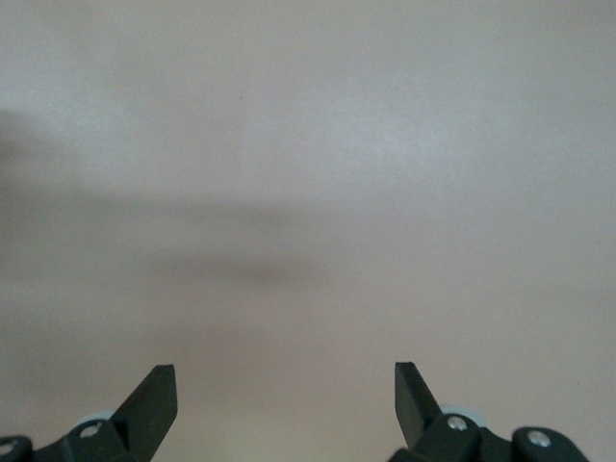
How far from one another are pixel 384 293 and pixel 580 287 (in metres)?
0.308

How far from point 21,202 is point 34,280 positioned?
0.427ft

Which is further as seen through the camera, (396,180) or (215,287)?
(215,287)

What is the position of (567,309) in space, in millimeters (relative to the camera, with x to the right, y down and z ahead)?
(410, 123, 588)

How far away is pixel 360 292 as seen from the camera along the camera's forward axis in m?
0.599

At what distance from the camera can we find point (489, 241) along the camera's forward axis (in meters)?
0.574

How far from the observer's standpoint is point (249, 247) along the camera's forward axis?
23.38 inches

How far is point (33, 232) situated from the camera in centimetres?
59.8

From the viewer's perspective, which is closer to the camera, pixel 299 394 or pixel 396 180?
pixel 396 180

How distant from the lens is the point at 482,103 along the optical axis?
21.16 inches

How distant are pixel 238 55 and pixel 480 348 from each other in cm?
59.4

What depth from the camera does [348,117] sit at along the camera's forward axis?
0.549 m

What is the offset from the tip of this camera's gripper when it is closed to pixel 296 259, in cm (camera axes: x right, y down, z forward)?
(-1.1, -1.7, 43.0)

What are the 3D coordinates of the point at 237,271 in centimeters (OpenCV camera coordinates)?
(-11.8, 6.4, 60.2)

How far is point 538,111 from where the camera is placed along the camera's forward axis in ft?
1.759

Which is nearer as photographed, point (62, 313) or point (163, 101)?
point (163, 101)

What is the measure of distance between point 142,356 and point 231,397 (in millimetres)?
167

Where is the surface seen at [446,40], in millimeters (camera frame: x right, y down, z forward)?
(193, -272, 525)

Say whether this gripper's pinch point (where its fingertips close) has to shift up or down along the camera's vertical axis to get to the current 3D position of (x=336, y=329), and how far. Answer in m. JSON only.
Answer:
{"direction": "down", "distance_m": 0.100}

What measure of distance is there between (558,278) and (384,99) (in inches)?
15.35

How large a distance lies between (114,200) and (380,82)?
447mm

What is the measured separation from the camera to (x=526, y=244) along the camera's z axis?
57.3 centimetres

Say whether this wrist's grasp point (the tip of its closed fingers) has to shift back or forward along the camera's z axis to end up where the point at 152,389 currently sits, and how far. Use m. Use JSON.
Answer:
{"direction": "back", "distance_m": 0.035}

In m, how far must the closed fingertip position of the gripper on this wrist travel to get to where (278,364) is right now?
0.494

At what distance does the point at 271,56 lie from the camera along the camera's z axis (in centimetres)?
53.7
